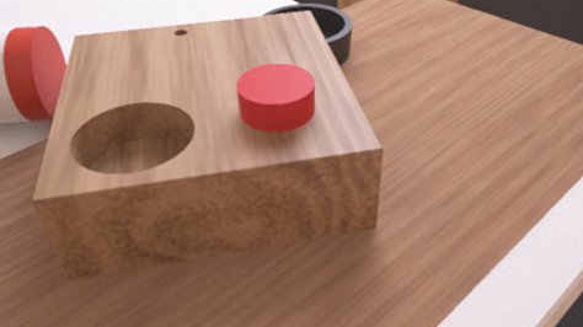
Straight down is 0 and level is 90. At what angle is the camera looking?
51°

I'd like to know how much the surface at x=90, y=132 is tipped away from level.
90°

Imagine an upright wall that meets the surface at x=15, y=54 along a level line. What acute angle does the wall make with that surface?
52°

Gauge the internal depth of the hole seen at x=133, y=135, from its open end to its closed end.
0.8 inches

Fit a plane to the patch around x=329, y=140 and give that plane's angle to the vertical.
90°

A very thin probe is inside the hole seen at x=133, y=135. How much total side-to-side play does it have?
2.1 inches

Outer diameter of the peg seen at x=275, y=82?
1.4 inches

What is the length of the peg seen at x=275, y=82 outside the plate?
0.6 inches

